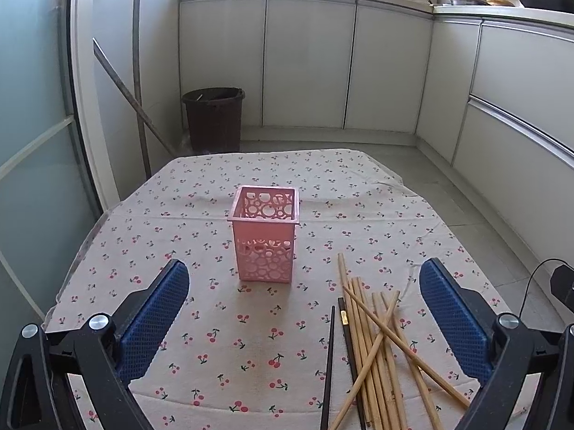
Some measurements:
How much does the pink basket measure along its longest side in millimeters?
Answer:
121
The pink basket or the dark bin: which one is nearer the camera?
Answer:
pink basket
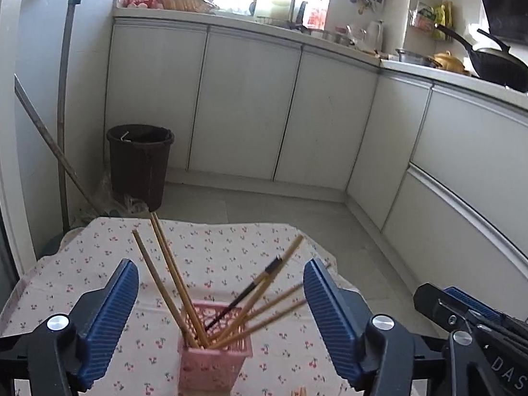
The wooden chopstick at pixel (154, 220) or the bamboo chopstick at pixel (170, 302): which one is nearer the camera?
Answer:
bamboo chopstick
